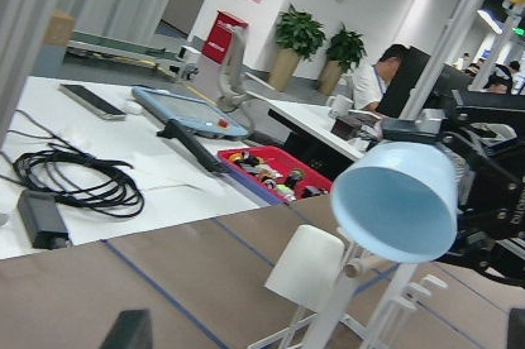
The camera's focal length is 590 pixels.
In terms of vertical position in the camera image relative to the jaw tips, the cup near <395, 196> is further up.
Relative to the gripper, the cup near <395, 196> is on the right.
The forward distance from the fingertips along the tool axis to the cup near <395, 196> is 268 mm.
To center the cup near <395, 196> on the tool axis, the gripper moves 62 mm right and 37 mm down.
